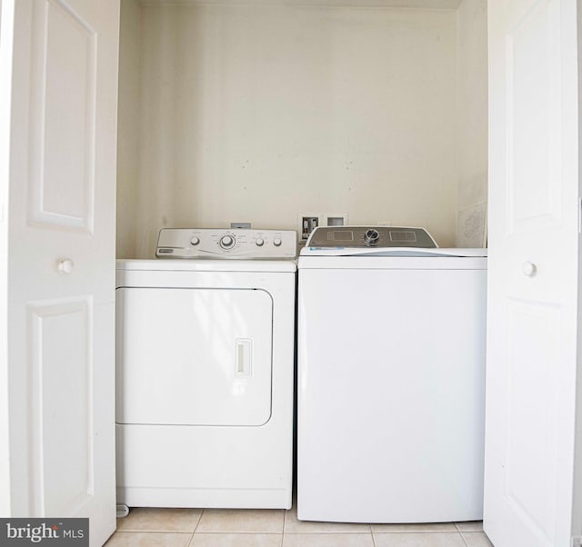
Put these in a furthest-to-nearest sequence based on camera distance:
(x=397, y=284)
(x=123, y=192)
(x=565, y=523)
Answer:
1. (x=123, y=192)
2. (x=397, y=284)
3. (x=565, y=523)

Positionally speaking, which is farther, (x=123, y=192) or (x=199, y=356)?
(x=123, y=192)

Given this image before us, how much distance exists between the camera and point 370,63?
2004mm

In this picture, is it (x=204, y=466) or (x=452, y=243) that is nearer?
(x=204, y=466)

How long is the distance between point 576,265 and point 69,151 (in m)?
1.27

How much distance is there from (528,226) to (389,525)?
1.06 m

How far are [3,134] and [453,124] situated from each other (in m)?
1.90

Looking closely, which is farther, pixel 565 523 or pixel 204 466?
pixel 204 466

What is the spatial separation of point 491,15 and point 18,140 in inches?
54.3

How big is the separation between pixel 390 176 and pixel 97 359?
156 centimetres

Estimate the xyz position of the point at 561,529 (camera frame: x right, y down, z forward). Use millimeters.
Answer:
(624, 591, 915)

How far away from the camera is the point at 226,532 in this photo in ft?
4.25

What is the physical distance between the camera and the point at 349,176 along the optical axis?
6.59ft

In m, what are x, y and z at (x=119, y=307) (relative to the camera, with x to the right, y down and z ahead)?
(-0.58, 0.12, 1.34)

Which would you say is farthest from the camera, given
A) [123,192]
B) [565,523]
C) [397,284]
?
[123,192]

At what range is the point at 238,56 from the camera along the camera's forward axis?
2.00 meters

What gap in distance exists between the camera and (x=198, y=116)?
2.01m

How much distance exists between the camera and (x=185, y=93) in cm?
201

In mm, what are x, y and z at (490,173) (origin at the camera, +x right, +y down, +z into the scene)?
(628, -316, 1247)

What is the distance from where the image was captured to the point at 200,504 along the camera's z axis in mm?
1354

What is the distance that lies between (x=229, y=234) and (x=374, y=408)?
3.12 feet

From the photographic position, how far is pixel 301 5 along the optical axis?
6.54ft

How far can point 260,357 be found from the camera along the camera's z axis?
52.6 inches
